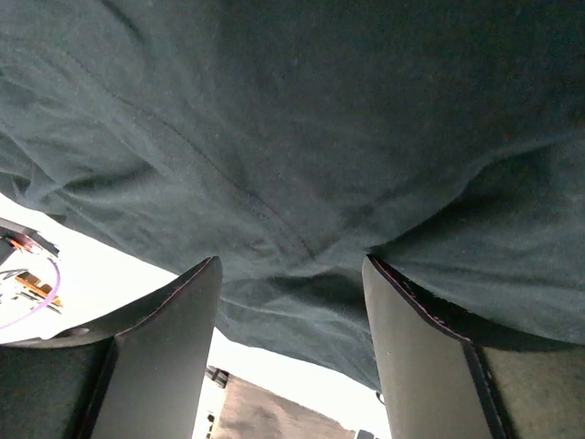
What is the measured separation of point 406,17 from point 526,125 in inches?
1.44

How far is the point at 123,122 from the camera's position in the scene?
0.14m

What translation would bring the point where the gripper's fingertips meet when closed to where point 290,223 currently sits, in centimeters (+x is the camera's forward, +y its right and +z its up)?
(0.6, 0.0, 1.8)

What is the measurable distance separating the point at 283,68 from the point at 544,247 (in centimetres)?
9.3

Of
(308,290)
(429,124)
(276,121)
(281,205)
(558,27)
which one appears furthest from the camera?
(308,290)

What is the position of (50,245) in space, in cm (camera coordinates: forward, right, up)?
(45.9, -31.6, -2.7)

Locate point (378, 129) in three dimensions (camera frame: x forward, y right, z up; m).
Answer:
(0.101, 0.024, 0.027)

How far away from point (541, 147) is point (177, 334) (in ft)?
0.34

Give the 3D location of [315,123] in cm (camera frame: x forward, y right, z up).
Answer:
(10.8, 0.7, 3.1)

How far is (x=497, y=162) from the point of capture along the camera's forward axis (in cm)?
9.4

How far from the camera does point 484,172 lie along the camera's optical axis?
99 mm

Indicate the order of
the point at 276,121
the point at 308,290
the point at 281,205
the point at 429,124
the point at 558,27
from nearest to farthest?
the point at 558,27 → the point at 429,124 → the point at 276,121 → the point at 281,205 → the point at 308,290

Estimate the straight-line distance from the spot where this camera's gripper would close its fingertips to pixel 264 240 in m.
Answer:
0.04

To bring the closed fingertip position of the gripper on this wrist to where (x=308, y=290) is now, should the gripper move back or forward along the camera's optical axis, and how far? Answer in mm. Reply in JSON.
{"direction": "forward", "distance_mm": 44}

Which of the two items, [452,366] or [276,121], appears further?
[276,121]

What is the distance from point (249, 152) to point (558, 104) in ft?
0.30

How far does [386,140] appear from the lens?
0.335ft

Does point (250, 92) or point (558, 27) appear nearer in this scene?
point (558, 27)

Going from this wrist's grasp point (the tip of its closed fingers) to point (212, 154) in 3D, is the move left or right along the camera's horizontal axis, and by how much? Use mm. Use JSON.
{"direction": "left", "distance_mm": 30}

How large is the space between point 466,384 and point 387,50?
71 millimetres

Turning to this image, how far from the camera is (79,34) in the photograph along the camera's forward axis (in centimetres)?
11.8

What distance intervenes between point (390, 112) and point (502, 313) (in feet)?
0.33

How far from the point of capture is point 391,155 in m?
0.10

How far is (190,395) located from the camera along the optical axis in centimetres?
10.9

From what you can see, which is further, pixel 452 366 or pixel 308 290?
pixel 308 290

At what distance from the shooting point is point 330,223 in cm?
14.2

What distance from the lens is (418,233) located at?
0.407 feet
